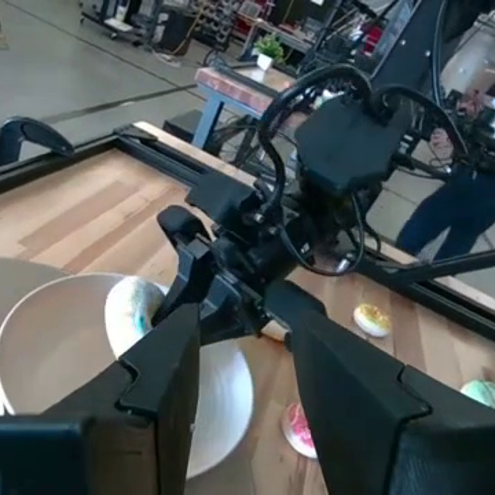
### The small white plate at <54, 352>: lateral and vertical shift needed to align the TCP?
Left 139 mm, down 140 mm

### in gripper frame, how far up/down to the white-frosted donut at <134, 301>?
Down 101 mm

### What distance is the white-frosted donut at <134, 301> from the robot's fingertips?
Approximately 254 mm

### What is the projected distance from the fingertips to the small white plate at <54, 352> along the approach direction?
Approximately 209 mm

